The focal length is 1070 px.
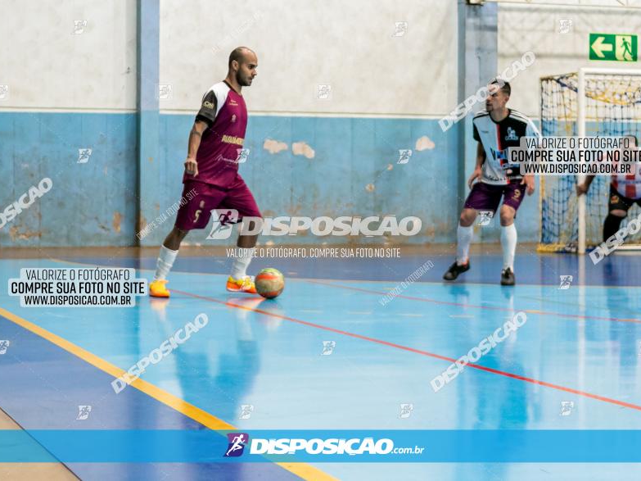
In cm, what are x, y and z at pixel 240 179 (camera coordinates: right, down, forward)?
(-74, -56, 985)

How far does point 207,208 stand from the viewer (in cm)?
949

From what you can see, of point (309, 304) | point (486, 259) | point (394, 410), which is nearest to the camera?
point (394, 410)

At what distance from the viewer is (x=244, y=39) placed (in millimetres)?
19191

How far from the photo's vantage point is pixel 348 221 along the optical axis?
19.9m

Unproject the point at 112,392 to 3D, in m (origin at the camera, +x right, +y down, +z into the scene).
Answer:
(-0.99, 0.72, 5.09)

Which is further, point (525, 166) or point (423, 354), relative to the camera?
point (525, 166)

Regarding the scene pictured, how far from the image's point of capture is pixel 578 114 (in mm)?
16833

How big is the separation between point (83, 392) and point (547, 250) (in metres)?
13.9

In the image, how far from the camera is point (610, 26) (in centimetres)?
2094

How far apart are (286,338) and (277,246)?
12238 millimetres

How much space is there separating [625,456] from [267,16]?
53.4 ft

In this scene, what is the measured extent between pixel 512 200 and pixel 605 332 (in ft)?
13.6

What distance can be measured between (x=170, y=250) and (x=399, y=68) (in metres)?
11.2

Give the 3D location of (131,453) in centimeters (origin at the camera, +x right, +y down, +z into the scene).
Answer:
(-70, 78, 392)

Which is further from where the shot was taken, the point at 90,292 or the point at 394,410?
the point at 90,292

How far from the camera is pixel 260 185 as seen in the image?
1921 centimetres

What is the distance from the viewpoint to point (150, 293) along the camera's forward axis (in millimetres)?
9848

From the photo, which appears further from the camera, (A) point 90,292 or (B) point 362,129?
(B) point 362,129

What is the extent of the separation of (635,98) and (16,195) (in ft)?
38.0

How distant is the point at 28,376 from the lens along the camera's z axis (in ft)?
18.3

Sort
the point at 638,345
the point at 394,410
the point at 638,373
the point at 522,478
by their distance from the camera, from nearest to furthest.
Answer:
the point at 522,478 < the point at 394,410 < the point at 638,373 < the point at 638,345

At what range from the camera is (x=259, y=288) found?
970 centimetres
